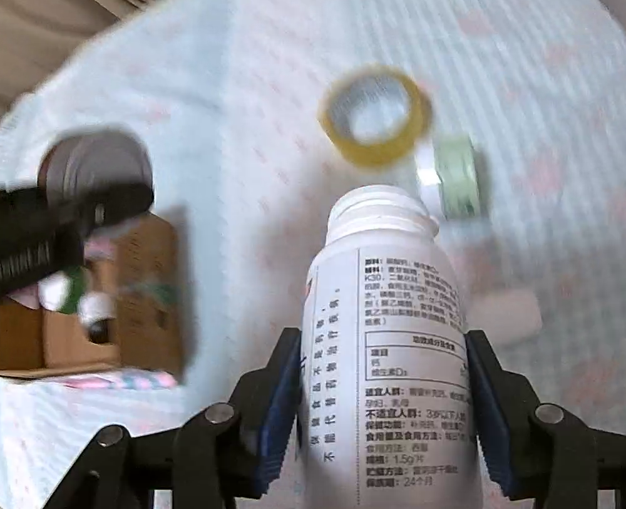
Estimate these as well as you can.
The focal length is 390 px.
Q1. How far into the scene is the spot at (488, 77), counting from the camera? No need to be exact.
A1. 0.34 m

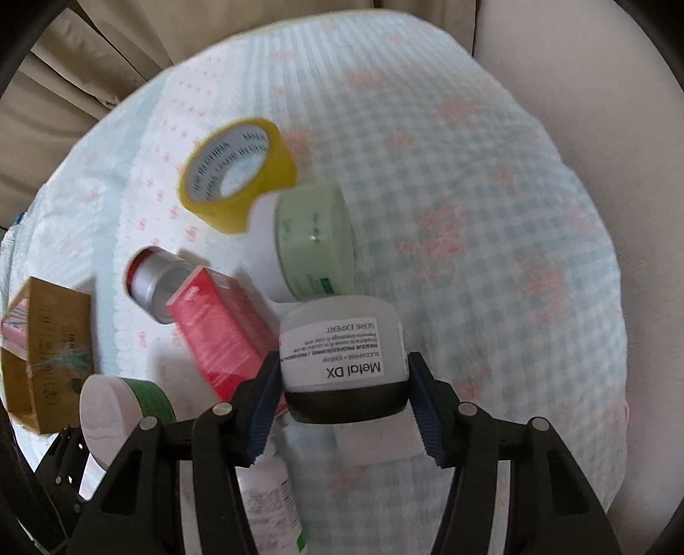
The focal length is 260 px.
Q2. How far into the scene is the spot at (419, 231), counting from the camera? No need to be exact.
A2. 0.18 m

